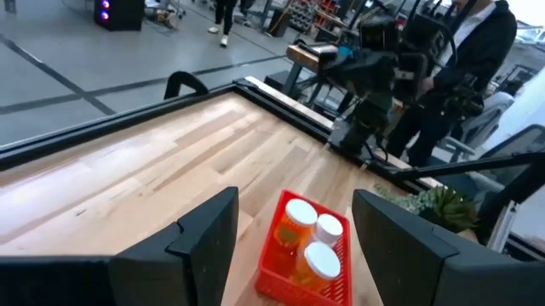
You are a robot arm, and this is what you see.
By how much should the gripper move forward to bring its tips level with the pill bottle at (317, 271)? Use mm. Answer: 144 mm
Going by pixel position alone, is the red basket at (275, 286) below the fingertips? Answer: yes
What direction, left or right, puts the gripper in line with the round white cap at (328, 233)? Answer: right
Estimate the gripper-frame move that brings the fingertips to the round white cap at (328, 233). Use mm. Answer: 60 mm right, 163 mm down and 208 mm forward
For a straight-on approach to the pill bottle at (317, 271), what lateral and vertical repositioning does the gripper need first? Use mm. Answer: 37 mm right and 168 mm down
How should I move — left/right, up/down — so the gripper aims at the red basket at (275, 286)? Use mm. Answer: 9 mm left and 187 mm down
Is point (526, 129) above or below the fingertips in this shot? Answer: above
